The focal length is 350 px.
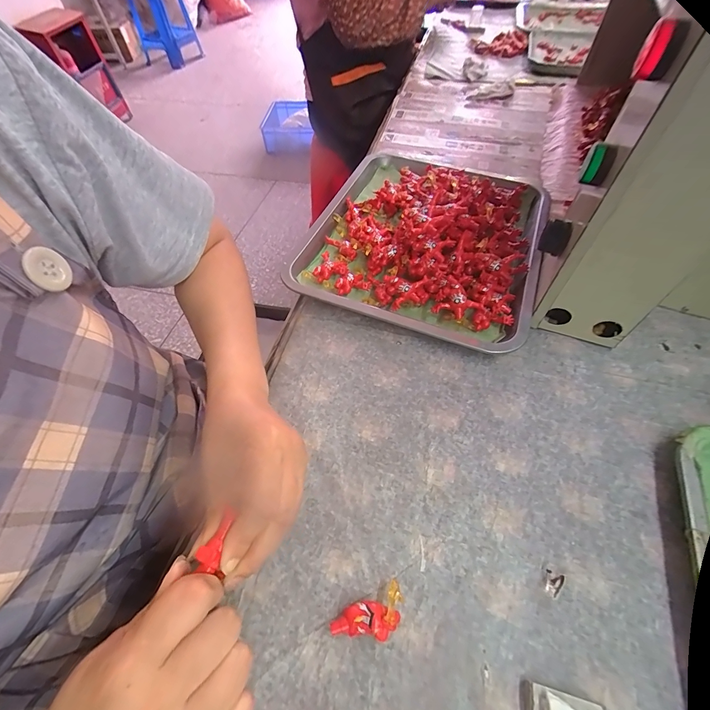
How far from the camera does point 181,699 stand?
15.6 centimetres

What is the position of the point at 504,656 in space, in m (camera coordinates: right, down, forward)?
(0.091, 0.184, 0.214)

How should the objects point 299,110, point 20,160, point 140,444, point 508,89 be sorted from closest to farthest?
point 20,160 < point 140,444 < point 508,89 < point 299,110

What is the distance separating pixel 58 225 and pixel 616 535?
40.9cm

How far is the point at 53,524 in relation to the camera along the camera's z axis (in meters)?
0.197

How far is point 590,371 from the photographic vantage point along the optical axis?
328 millimetres

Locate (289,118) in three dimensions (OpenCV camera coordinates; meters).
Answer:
(-0.410, -1.474, 2.166)

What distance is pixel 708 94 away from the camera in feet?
0.647

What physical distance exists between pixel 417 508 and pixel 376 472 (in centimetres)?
4.0

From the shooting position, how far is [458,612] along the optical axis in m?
0.227

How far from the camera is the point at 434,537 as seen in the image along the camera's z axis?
9.94 inches

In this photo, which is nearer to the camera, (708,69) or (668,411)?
(708,69)

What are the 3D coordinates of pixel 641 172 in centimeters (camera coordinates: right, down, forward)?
(19.3, -12.3, 23.5)

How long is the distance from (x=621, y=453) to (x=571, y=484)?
5.4 centimetres

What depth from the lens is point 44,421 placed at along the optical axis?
7.55 inches

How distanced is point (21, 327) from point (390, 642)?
0.279m

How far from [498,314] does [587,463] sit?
0.152 meters

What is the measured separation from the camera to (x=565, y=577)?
236 millimetres

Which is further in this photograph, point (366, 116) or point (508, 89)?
point (366, 116)

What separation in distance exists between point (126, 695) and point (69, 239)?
0.229 metres

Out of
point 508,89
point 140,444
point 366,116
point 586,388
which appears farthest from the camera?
point 366,116

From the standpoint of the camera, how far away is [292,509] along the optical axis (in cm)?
20.2

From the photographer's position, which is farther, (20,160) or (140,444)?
(140,444)
